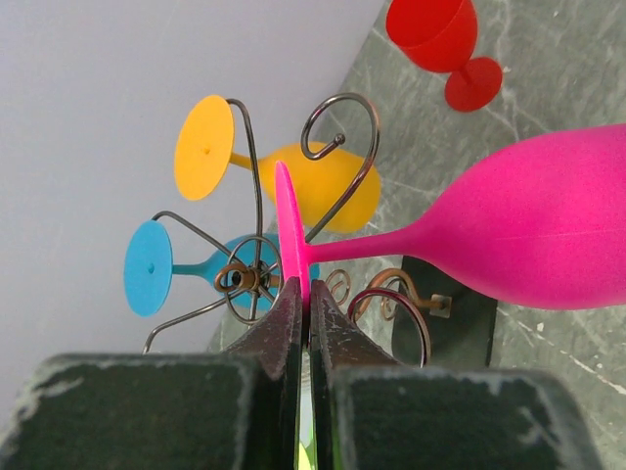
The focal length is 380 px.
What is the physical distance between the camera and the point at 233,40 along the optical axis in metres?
0.51

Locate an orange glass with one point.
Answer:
(318,181)

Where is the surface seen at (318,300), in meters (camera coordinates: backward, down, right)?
(-0.119, 0.019, 0.002)

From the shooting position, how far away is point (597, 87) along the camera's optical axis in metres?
0.41

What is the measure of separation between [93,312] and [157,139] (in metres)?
0.28

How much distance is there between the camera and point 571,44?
435 millimetres

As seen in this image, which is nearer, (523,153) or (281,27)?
(523,153)

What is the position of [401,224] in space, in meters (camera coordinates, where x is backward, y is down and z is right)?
(-0.540, -0.018, 0.126)

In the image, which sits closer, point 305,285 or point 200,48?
point 305,285

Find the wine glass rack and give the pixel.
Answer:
(376,131)

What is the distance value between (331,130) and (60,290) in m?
0.48

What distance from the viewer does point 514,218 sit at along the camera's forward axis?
141 millimetres

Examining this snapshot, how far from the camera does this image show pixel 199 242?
0.64 meters

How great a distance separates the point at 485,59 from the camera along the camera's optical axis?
496 millimetres

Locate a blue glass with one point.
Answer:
(152, 266)

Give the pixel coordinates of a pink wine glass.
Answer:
(548, 225)

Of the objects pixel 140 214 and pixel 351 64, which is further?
pixel 351 64

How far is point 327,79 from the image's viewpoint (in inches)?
25.08

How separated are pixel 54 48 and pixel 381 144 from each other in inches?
16.73

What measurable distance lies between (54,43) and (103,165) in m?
0.14

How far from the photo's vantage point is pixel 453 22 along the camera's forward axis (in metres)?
0.36
